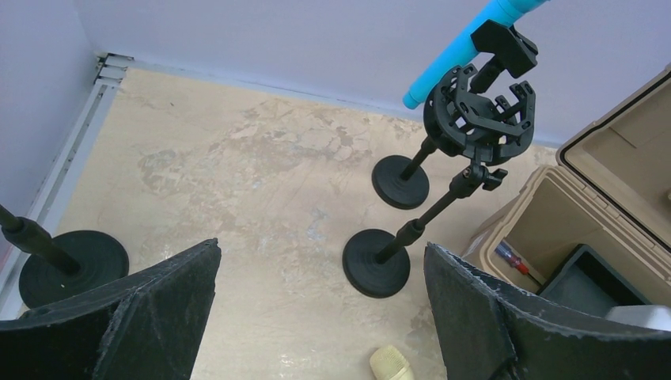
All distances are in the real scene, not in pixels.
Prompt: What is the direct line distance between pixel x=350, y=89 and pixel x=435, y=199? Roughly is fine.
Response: 28 centimeters

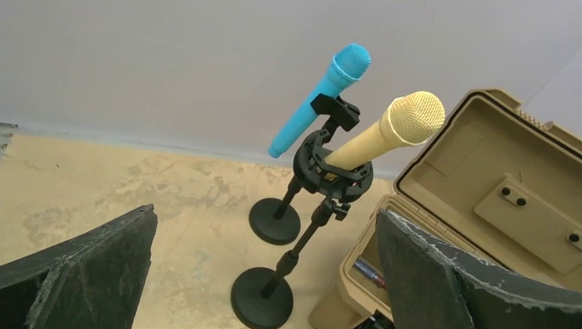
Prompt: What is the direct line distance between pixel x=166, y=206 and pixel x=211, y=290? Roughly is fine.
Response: 18 centimeters

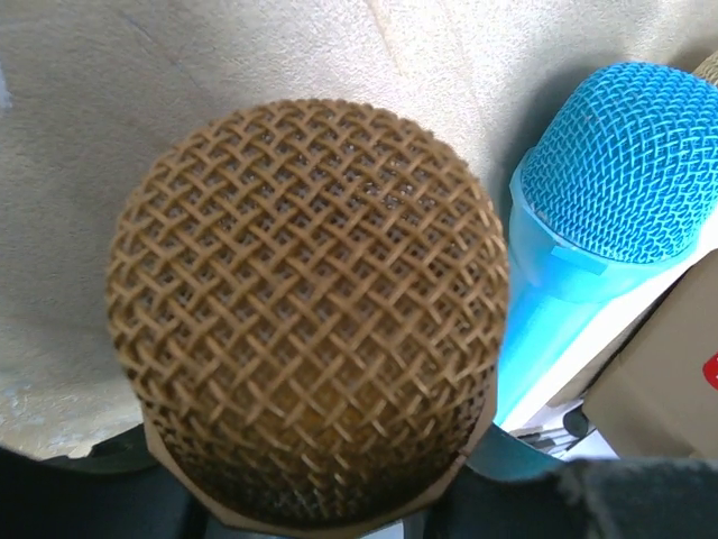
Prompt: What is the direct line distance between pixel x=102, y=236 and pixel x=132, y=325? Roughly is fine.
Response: 4 centimeters

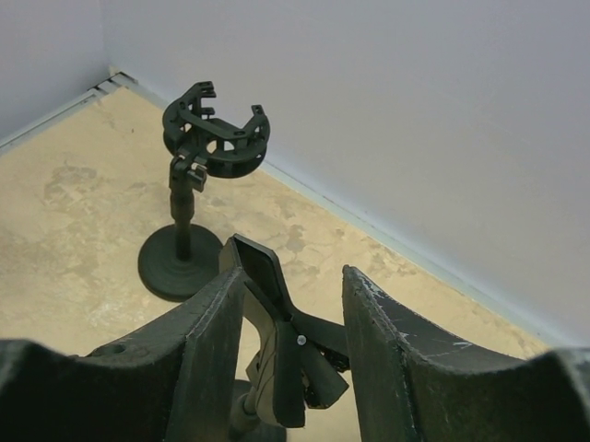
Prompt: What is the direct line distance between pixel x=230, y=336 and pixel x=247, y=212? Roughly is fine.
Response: 48 centimeters

